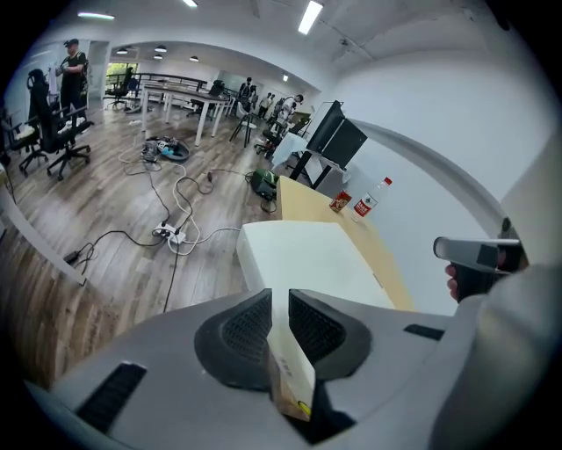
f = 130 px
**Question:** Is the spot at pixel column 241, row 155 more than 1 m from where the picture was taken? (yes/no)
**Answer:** yes

